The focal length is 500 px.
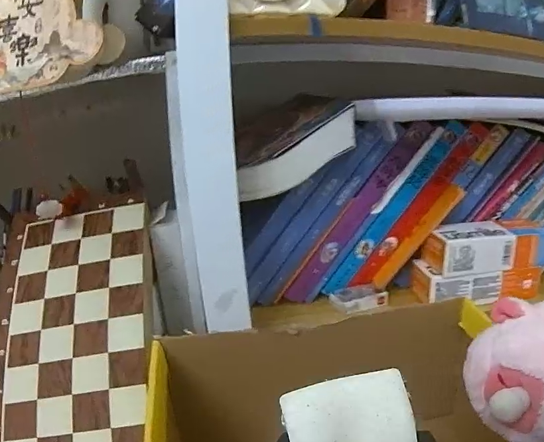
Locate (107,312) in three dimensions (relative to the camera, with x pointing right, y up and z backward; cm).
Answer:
(-13.7, -6.9, -38.7)

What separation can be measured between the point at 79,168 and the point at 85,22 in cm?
35.6

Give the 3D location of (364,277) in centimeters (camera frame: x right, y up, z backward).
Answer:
(10.1, -6.1, -53.2)

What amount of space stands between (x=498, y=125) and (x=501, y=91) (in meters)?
0.20

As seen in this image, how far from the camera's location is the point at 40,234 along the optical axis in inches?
17.64

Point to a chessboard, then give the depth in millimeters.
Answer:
(70, 344), 367 millimeters

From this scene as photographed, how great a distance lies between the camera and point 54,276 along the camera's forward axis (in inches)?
16.26

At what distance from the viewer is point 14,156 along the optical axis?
0.64m

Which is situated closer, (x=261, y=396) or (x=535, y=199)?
(x=261, y=396)

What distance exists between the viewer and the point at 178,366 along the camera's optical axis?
13.29 inches

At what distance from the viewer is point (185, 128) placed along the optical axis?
374 mm

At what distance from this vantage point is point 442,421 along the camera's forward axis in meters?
0.38

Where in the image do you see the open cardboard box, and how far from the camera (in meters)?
[227,390], 0.348 meters

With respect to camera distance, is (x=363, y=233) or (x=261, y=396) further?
(x=363, y=233)

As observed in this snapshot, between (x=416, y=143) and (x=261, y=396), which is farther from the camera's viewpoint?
(x=416, y=143)

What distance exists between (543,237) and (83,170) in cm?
59.1

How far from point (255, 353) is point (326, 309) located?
18.3 cm

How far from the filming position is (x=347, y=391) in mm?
136

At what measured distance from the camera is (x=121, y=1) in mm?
458
